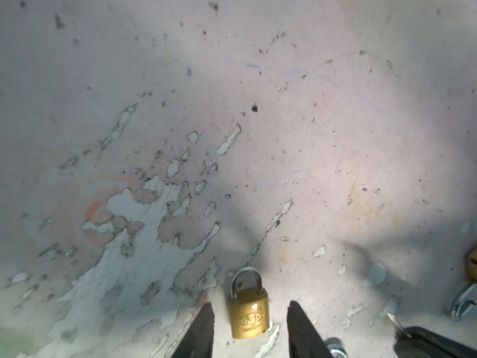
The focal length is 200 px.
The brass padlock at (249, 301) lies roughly 0.008 meters from the fingertips.
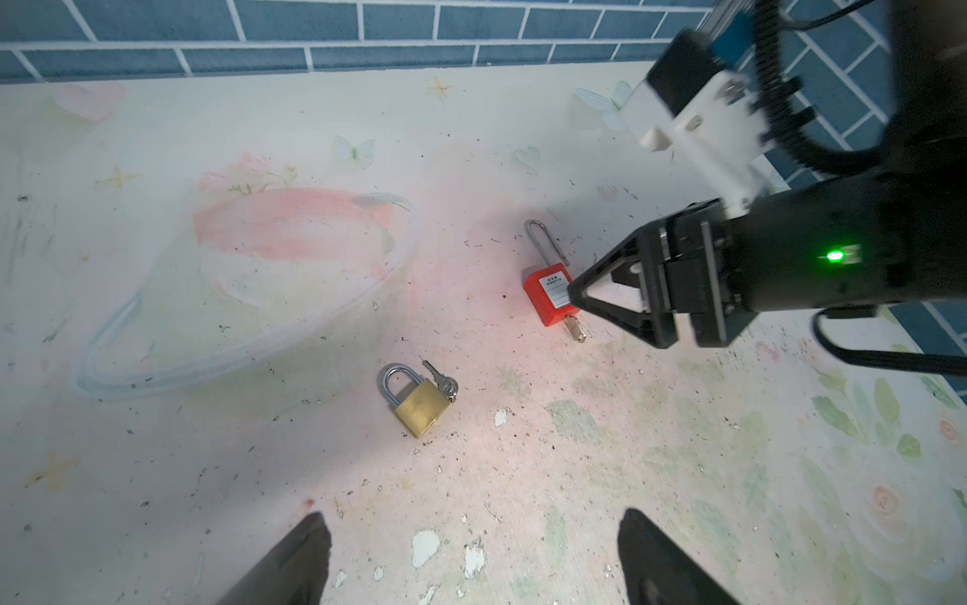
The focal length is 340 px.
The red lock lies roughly 0.243 meters from the fingertips.
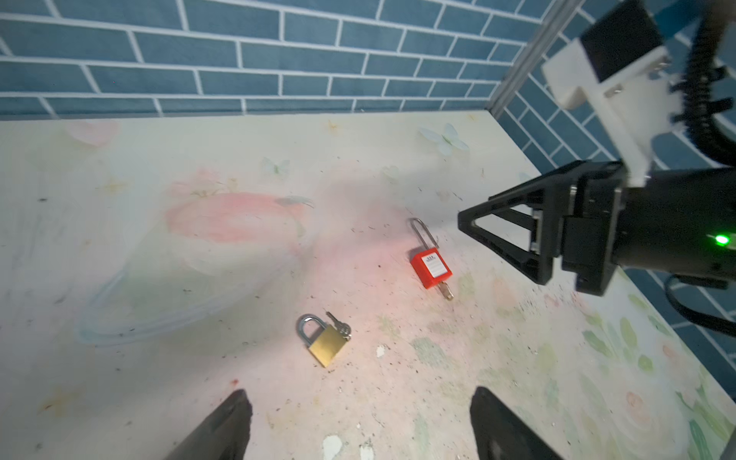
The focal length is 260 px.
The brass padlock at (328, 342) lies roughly 0.197 meters from the fingertips.
